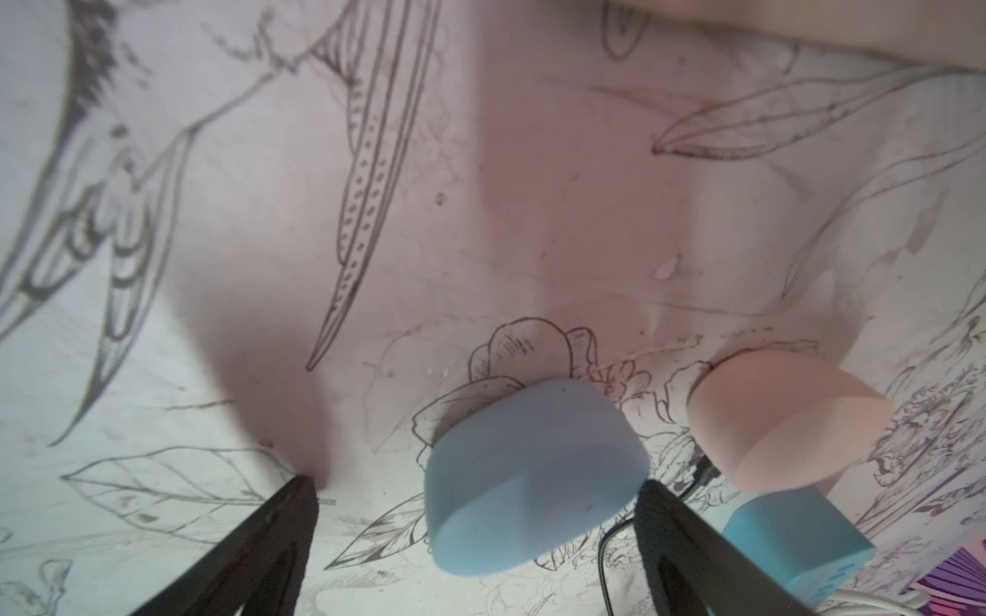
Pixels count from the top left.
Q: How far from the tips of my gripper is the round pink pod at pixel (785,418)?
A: 3.4 inches
